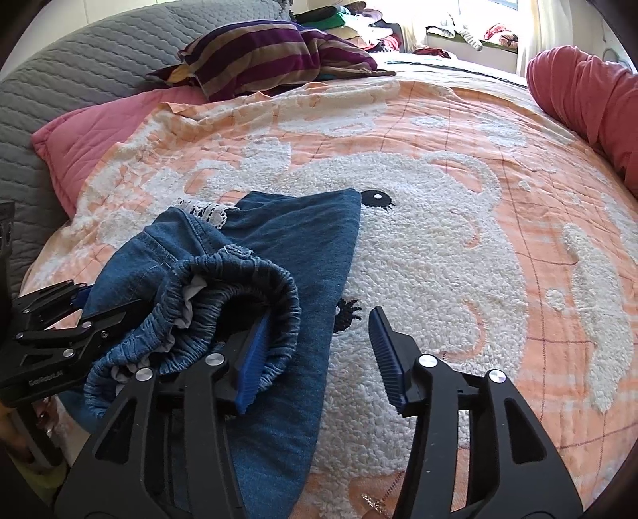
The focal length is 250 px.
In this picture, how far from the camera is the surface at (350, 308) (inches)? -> It's 5.7 inches away.
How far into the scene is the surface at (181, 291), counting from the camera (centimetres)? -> About 9.5 centimetres.
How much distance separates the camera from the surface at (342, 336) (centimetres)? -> The depth is 13.2 centimetres.
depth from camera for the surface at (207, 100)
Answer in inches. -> It's 18.6 inches away.
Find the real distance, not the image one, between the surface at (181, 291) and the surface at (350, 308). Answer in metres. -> Straight line: 0.094 metres.
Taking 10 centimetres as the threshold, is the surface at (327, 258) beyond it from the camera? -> Yes.
